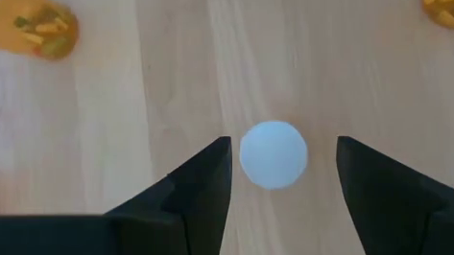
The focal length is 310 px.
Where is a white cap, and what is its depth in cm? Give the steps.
Location: (274, 153)
Edges: (239, 155), (307, 155)
Apparent size = 307 - 239 = 68 px
True size ≈ 2.7 cm
Depth = focal length · true size / apparent size = 310 · 2.7 / 68 = 12.3 cm
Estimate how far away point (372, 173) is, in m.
0.079
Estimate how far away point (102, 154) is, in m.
0.194
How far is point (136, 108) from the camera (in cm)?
19.4
